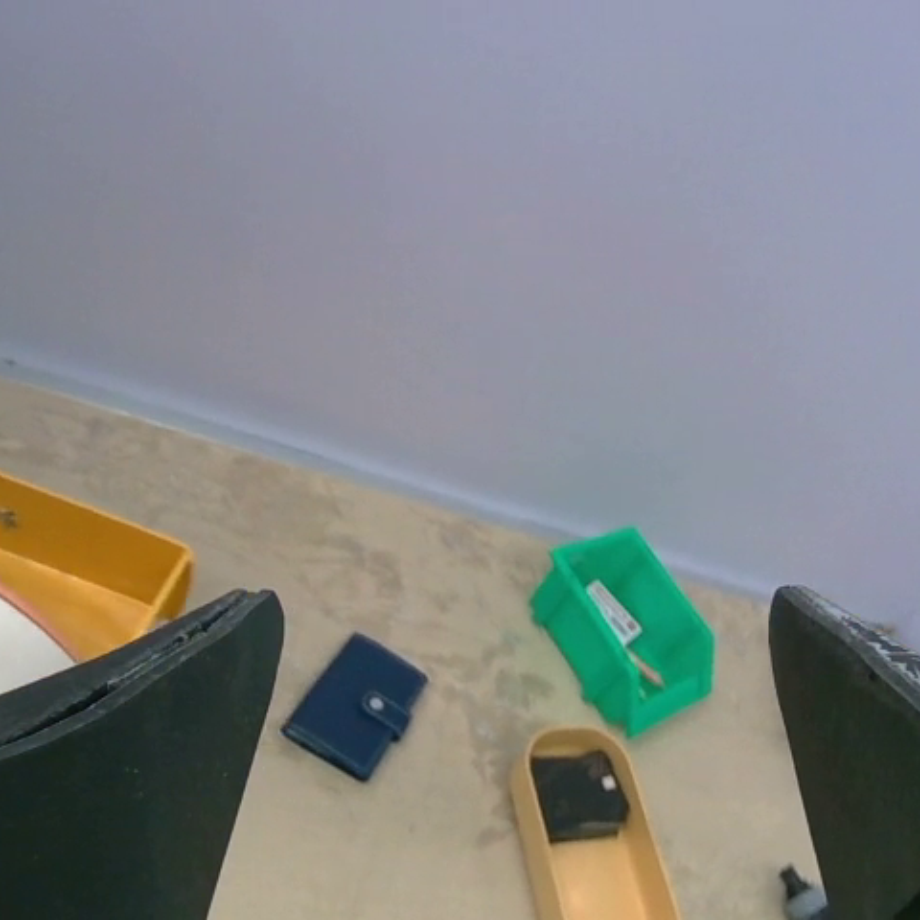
How wide does the card holder at column 353, row 713 measure? about 8.0 centimeters
Tell me the distance between the card holder at column 353, row 713 and the tan oval tray at column 597, row 876. about 23.4 centimeters
